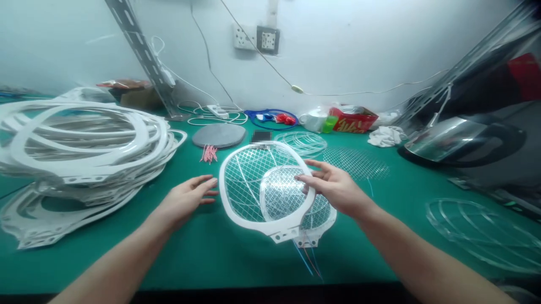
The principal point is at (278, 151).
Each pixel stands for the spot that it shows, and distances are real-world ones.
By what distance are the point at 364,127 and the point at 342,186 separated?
66.2cm

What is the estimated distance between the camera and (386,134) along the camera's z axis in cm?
64.0

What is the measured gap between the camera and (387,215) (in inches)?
6.68

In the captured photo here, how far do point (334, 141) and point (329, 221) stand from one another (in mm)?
401

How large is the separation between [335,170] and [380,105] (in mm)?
698

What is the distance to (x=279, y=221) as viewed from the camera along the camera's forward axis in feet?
0.669

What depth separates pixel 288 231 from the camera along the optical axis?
193 millimetres

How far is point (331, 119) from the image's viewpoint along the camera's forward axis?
24.48 inches

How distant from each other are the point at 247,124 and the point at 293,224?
1.844 feet

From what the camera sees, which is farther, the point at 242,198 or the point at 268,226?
the point at 242,198

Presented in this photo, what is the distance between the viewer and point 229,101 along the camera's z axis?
0.713 m

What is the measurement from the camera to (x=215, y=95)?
0.699 meters

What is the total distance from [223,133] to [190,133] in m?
0.114

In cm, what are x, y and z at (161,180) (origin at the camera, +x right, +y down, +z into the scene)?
(-28.5, 9.3, 32.4)

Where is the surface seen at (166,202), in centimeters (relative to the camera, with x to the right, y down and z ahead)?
(-15.9, 9.7, 18.8)

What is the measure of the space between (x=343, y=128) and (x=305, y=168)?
0.547 meters

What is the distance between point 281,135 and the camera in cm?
55.2

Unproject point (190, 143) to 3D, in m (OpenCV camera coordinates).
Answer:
(-0.301, -0.037, 0.451)

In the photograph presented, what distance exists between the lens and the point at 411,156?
55.6 cm
